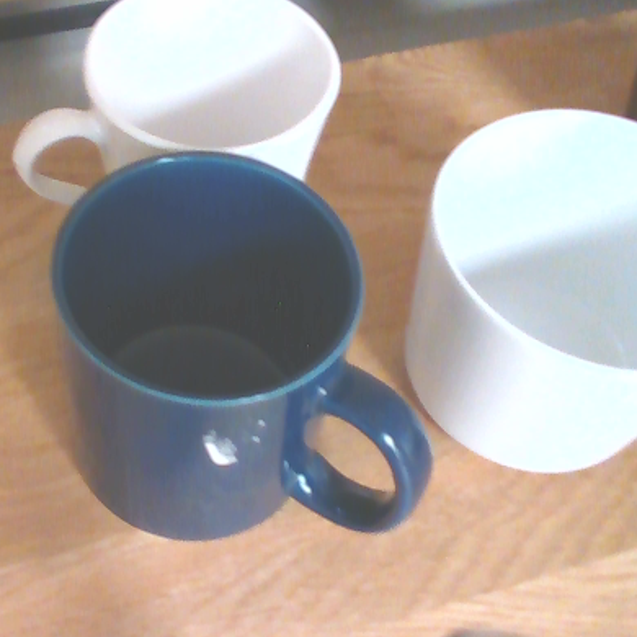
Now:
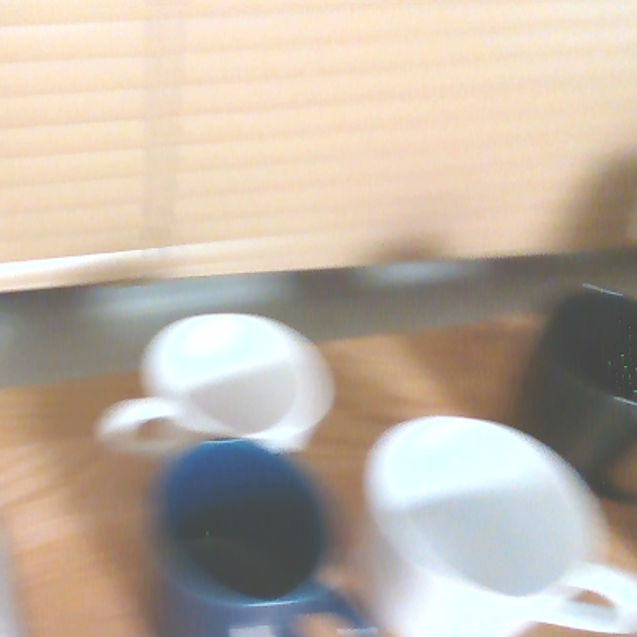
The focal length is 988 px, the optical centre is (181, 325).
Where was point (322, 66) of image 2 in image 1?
out of view
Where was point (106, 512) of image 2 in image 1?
[36, 301]
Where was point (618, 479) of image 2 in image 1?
out of view
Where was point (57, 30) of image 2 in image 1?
out of view
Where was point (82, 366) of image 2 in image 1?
hidden
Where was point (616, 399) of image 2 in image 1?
out of view
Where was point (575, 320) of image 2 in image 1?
out of view
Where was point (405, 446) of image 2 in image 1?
[478, 162]
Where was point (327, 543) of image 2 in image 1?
[348, 304]
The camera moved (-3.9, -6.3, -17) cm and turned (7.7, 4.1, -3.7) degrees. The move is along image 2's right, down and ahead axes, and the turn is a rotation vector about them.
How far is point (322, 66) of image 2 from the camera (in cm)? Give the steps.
In image 1: out of view, so can't triangulate
Estimated depth ~ 54.7 cm
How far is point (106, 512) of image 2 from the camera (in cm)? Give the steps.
In image 1: (36, 301)
Lens distortion: small
Corrected for the turn = (36, 301) rotated by (-7.7, -4.1, 3.7) degrees = (-41, 423)
Parallax in x = -41 - 106 = -147 px
Pixels from centre = -41 - 181 = -222 px
Depth = (focal length * move right - pixels from centre * move ahead) / parallax = (988 * (-3.9) - (-222) * (-17)) / (-147) = (-3853.2 - 3774) / (-147) = -7627.2 / (-147) = 51.9 cm
